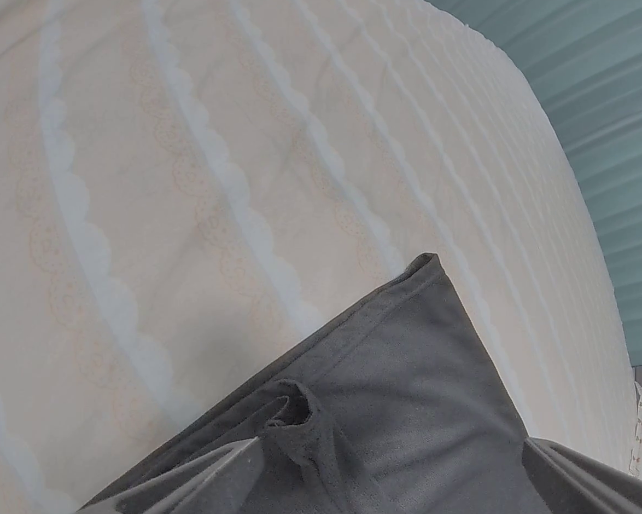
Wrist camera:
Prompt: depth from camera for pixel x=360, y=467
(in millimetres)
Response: 128 mm

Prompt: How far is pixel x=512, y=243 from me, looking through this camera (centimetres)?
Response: 31 cm

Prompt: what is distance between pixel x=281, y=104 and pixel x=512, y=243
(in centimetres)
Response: 30 cm

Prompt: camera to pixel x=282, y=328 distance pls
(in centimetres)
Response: 15 cm

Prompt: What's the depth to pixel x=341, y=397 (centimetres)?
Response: 14 cm

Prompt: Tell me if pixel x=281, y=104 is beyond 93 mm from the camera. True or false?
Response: true

